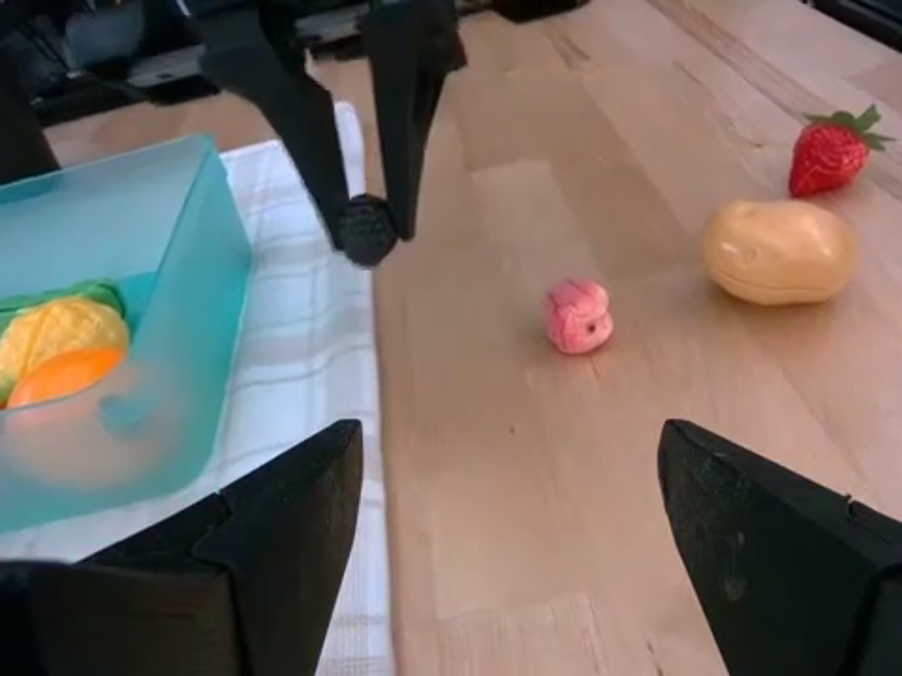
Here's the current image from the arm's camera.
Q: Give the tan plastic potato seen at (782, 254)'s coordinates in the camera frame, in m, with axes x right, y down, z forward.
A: (0.121, -0.034, 0.226)
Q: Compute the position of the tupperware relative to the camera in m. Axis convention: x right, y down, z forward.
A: (-0.187, -0.071, 0.339)
